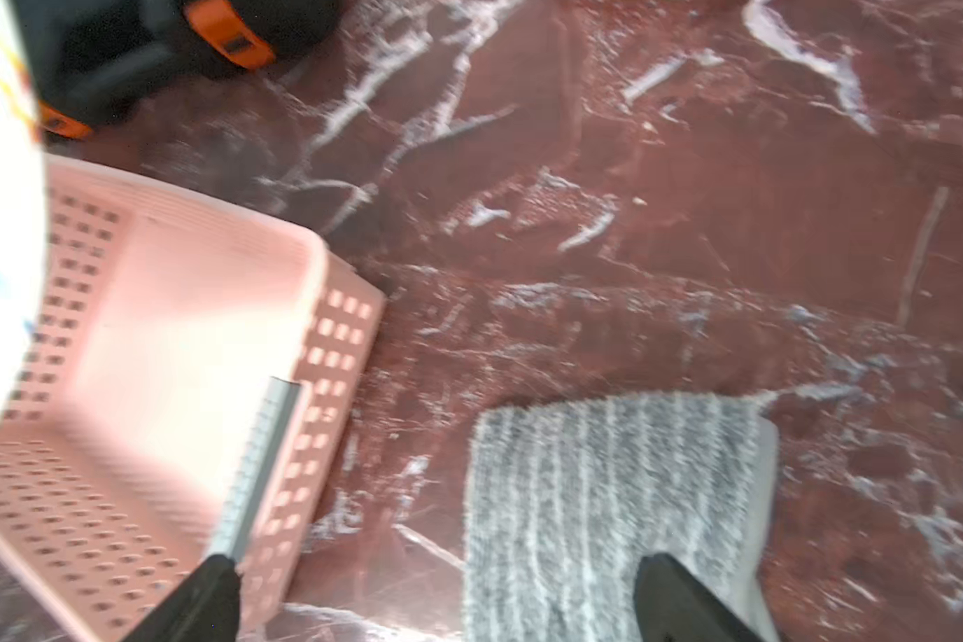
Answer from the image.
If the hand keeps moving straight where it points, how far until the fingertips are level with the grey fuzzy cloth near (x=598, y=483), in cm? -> 7.8cm
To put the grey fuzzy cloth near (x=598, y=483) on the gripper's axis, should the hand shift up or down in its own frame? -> down
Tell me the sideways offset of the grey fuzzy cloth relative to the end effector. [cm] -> right by 6.4cm
